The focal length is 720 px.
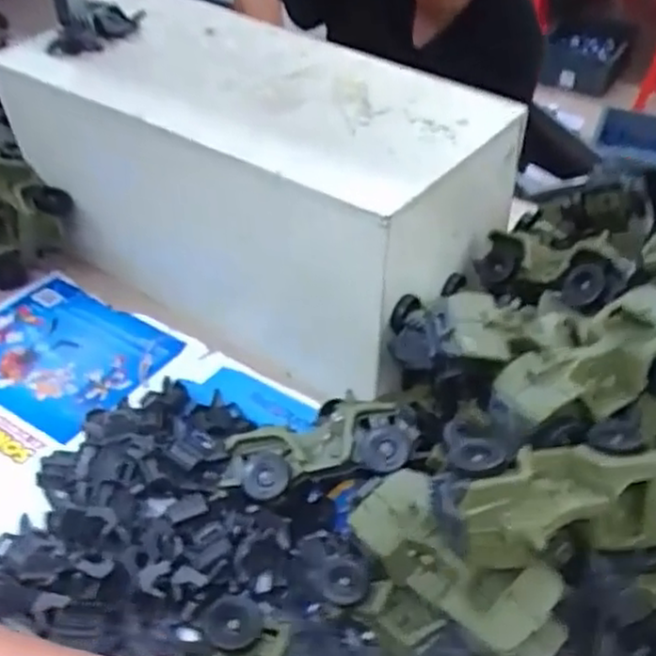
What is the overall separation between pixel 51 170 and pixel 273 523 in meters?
0.565

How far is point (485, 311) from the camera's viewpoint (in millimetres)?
639

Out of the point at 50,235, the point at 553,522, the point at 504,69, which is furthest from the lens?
the point at 504,69

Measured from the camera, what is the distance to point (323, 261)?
764 mm

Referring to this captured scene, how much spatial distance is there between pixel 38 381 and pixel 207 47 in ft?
1.536

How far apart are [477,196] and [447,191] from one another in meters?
0.095

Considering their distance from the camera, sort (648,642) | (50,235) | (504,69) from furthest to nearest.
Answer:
1. (504,69)
2. (50,235)
3. (648,642)

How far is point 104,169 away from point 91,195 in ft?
0.197

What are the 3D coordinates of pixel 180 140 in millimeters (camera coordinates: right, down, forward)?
(-153, -195, 775)

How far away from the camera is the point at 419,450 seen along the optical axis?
0.664 m

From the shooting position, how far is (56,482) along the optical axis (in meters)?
0.762

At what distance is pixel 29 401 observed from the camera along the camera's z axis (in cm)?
86.6

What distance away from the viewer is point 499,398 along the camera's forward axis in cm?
59.4

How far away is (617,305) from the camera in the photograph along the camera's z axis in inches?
24.44

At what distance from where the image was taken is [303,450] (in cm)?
67.6

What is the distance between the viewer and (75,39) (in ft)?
3.082

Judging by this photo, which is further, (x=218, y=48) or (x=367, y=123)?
(x=218, y=48)

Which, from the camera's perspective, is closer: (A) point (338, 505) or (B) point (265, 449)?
(B) point (265, 449)

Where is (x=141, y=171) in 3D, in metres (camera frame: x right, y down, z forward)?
(-0.214, -0.179, 0.857)

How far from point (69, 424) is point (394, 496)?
1.391 feet

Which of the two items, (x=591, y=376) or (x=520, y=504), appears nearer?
(x=520, y=504)

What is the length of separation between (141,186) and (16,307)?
0.270 m

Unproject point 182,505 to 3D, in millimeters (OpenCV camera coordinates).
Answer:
(-143, 176, 709)
